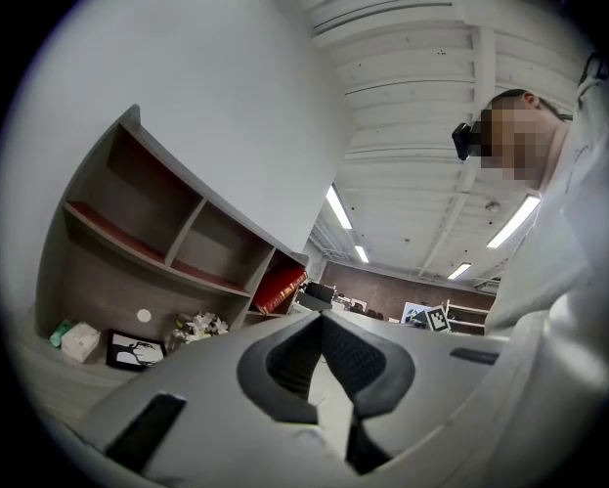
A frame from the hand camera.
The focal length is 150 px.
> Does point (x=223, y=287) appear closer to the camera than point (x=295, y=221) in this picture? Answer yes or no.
yes
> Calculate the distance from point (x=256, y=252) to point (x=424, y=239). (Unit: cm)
338.2
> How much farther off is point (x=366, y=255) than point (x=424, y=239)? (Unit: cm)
160.8
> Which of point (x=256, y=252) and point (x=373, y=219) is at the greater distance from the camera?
point (x=373, y=219)
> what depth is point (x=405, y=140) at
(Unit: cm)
117.8
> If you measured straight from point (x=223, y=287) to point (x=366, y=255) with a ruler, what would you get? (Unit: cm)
430.2
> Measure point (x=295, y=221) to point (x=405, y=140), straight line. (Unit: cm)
153.0
